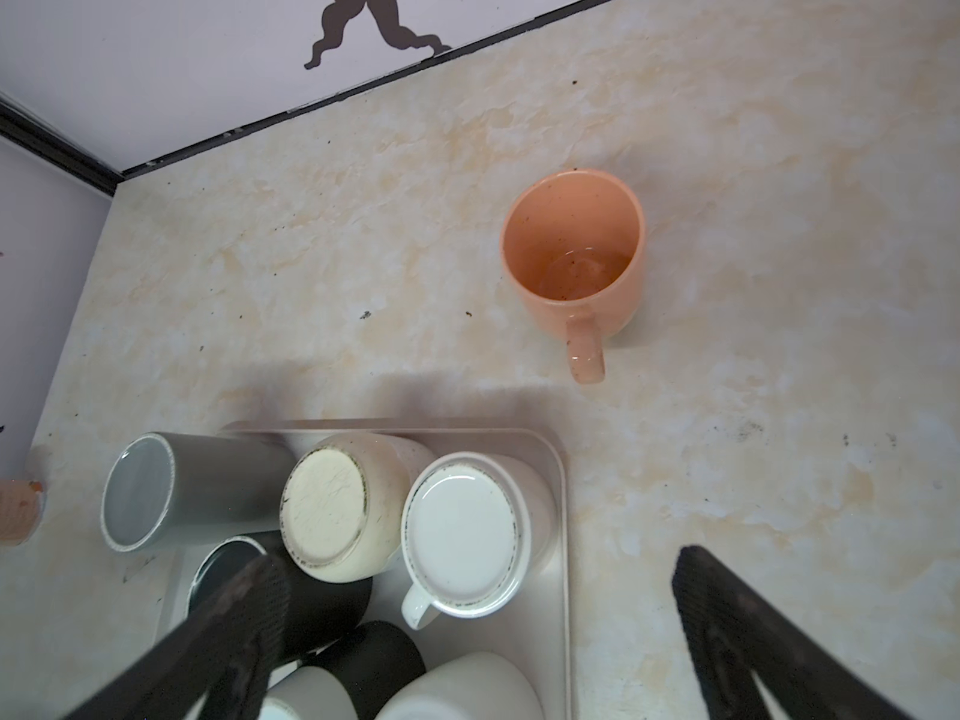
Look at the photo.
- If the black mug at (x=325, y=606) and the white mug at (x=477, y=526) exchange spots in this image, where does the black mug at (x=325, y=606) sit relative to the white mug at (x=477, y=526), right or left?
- Right.
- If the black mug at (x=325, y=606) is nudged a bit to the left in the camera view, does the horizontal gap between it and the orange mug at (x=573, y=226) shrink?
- No.
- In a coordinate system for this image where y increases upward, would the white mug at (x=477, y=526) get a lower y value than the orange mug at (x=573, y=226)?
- Yes.
